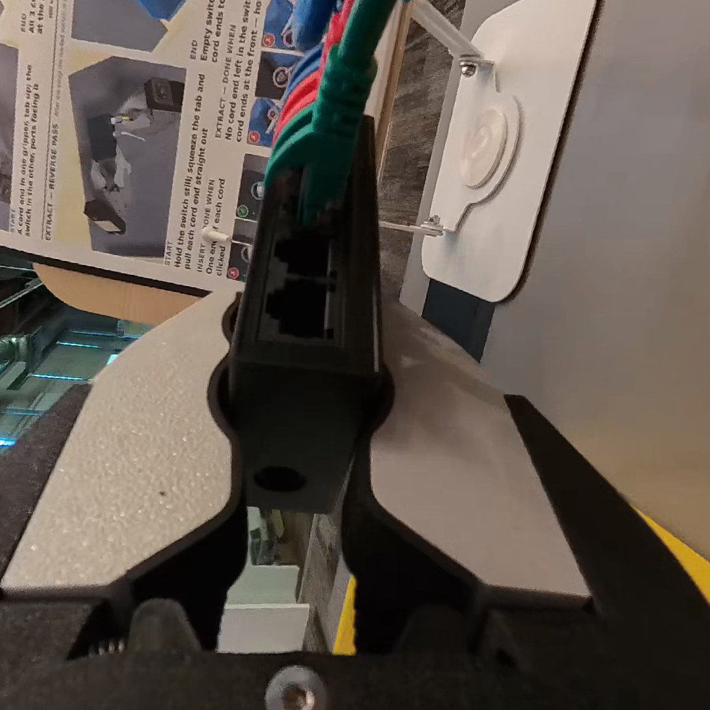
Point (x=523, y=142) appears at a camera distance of 0.393 m.
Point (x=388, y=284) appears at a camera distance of 1.264 m.
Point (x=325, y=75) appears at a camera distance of 0.082 m.
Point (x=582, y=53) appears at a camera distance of 0.344 m.
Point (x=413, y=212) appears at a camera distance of 2.316 m.
